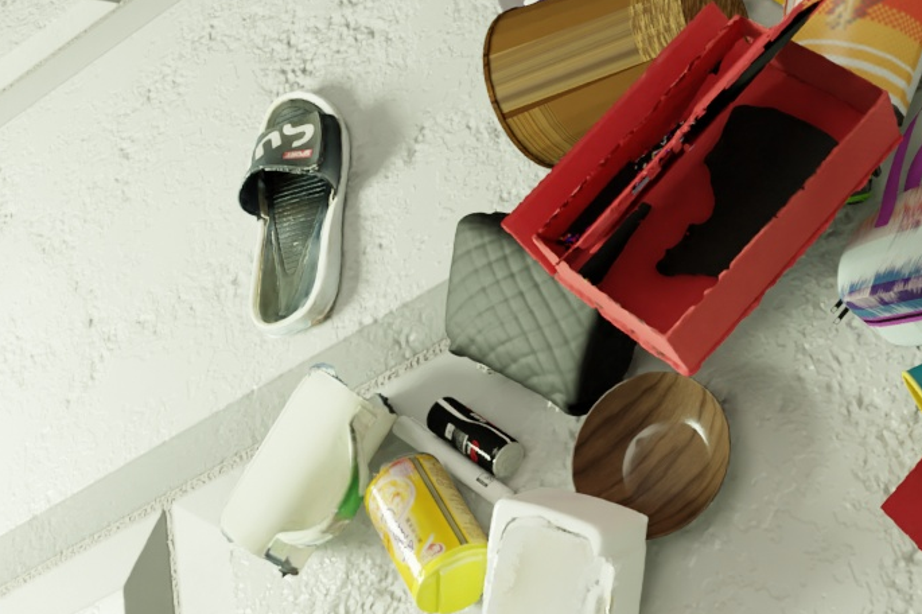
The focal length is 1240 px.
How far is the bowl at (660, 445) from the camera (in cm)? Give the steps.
Edges: (653, 371), (653, 539)
Physical size ~ 11.6 cm
Size in the image = 539 - 371 = 168 px
Depth = focal length * physical size / size in the image = 1240 * 11.6 / 168 = 85.6 cm
